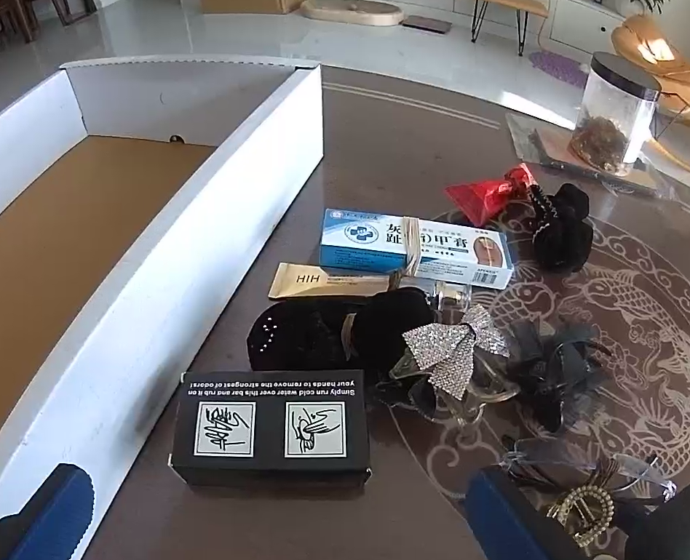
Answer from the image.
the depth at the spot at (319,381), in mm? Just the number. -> 227
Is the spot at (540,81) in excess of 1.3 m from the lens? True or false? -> true
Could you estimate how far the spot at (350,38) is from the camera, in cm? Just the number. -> 215.9
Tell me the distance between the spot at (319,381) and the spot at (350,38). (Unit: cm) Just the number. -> 235.7
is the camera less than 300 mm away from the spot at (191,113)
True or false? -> false
